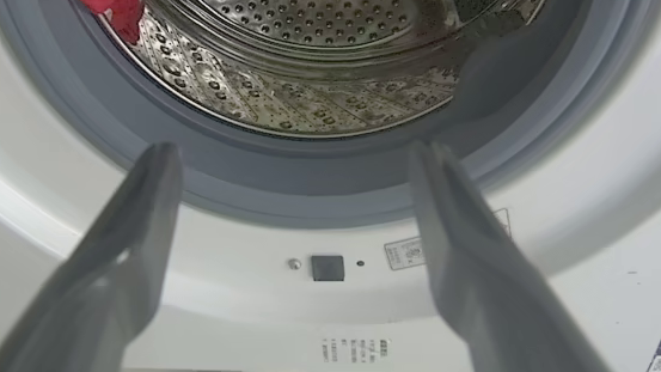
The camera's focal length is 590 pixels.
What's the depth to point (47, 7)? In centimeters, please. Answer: 31.9
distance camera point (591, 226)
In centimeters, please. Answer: 37.0
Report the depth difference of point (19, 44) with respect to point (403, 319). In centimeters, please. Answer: -10.1
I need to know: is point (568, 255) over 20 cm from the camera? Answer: yes
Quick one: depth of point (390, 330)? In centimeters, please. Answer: 42.3
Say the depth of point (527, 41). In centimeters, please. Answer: 34.4
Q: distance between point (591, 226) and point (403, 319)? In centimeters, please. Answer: 13.6
